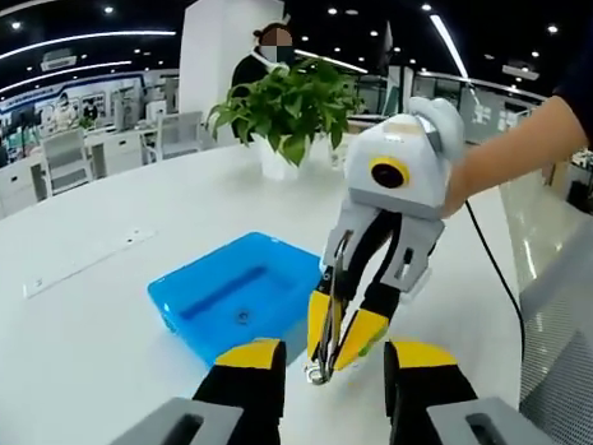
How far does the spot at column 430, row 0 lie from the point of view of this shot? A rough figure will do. 2.41 metres
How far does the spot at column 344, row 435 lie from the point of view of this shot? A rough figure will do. 0.16 metres
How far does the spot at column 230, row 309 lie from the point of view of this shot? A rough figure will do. 0.29 metres
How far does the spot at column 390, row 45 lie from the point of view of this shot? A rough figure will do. 1.56 metres
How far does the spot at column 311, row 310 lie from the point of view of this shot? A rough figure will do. 0.18 metres
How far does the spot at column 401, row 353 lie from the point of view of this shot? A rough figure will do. 0.09 metres
